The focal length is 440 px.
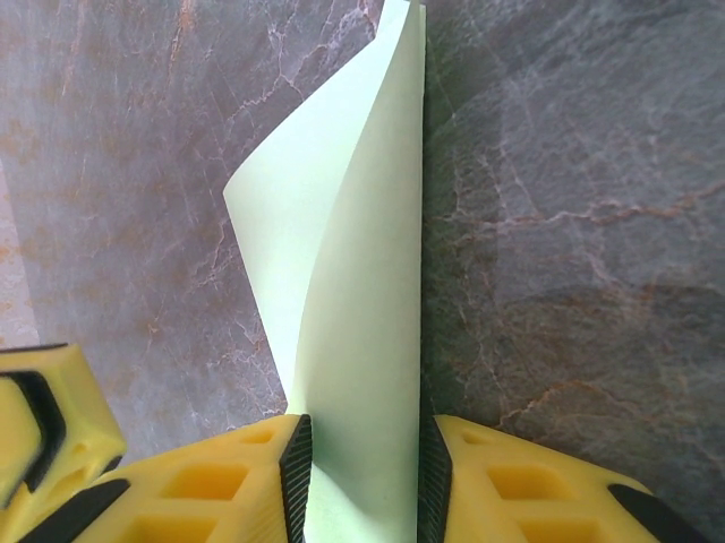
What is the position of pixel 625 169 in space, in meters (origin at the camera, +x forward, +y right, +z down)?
(0.062, 0.036, -0.014)

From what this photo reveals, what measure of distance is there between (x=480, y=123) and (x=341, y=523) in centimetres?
8.3

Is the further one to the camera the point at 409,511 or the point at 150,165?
the point at 150,165

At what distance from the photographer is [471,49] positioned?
0.07 m

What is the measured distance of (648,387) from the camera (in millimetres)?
64

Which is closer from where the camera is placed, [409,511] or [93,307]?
[409,511]

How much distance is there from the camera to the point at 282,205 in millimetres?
119

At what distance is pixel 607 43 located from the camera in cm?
6.1

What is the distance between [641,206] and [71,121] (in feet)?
1.03

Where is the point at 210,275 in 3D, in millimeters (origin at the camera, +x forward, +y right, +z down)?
(163, -58, 3)

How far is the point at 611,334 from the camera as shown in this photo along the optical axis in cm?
6.7

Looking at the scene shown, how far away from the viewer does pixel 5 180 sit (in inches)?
21.22

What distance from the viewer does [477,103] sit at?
0.250 ft

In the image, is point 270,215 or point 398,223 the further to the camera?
point 270,215

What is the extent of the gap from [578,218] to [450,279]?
0.03 m

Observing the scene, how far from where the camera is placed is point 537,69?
0.223 ft

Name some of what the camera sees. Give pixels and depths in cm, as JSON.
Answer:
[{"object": "paper", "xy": [352, 250], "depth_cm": 8.1}]

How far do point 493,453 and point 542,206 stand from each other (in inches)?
1.61
